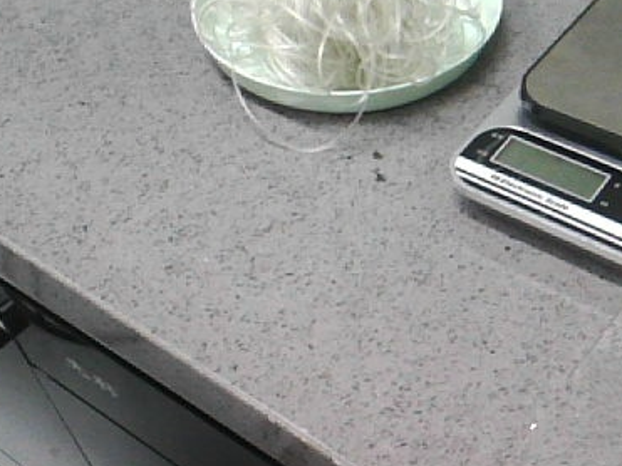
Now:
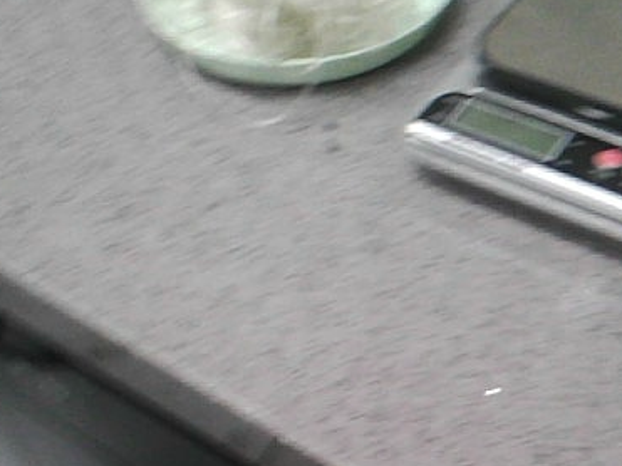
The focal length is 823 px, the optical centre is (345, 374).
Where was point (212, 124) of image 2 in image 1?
[265, 150]
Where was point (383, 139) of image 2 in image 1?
[427, 170]
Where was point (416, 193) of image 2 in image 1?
[460, 225]
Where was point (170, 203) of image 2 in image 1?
[224, 227]
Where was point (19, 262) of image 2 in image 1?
[80, 280]
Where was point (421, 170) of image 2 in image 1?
[465, 202]
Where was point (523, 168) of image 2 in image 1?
[564, 208]
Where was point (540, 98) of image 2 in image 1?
[586, 138]
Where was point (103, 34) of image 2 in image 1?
[160, 54]
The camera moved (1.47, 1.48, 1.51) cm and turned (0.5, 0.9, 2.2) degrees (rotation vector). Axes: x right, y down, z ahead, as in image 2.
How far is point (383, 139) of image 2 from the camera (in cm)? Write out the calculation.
In image 1: (427, 170)
Lens distortion: small
With the camera's turn undone = (427, 170) rotated by (-0.5, -0.9, -2.2) degrees = (406, 175)
Parallax in y = 175 - 139 = 36 px
Pixels from centre = 175 - 374 = -199 px
Depth = (focal length * move down - pixels from centre * move ahead) / parallax = (823 * 1.48 - (-199) * 1.51) / 36 = (1218.04 - (-300.49)) / 36 = 1518.53 / 36 = 42.2 cm
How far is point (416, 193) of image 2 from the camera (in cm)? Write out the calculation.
In image 1: (460, 225)
Lens distortion: small
With the camera's turn undone = (460, 225) rotated by (-0.5, -0.9, -2.2) degrees = (441, 229)
Parallax in y = 229 - 193 = 36 px
Pixels from centre = 229 - 374 = -145 px
Depth = (focal length * move down - pixels from centre * move ahead) / parallax = (823 * 1.48 - (-145) * 1.51) / 36 = (1218.04 - (-218.95)) / 36 = 1436.99 / 36 = 39.9 cm
